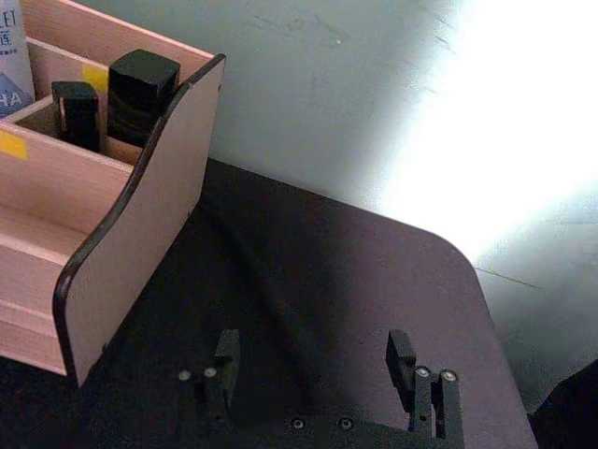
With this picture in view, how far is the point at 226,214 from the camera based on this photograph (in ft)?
1.129

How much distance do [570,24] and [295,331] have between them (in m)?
0.338

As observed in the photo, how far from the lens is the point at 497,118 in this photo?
0.360m

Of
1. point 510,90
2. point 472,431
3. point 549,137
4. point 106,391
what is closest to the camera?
point 106,391

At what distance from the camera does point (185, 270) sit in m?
0.285

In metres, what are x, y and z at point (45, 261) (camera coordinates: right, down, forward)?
(-0.110, 0.016, 0.159)

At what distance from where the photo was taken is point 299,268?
325 millimetres

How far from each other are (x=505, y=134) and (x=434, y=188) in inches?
3.48

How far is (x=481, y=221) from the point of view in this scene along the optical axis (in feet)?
1.443

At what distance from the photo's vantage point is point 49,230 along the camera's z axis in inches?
8.78

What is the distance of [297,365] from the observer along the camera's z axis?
0.855 ft

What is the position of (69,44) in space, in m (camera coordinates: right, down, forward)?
(-0.168, -0.133, 0.269)

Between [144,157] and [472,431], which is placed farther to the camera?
[472,431]

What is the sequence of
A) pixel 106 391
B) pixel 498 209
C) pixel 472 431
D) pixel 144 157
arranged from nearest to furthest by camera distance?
pixel 144 157 < pixel 106 391 < pixel 472 431 < pixel 498 209

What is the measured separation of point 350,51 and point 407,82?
0.062 m

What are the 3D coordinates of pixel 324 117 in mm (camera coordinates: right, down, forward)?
(28, -110, 377)

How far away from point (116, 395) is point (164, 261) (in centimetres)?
10.4

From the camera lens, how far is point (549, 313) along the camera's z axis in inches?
20.88

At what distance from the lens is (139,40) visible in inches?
10.17

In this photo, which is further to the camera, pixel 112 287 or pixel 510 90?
pixel 510 90

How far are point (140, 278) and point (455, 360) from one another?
0.260m

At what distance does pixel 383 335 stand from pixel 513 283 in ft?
0.978
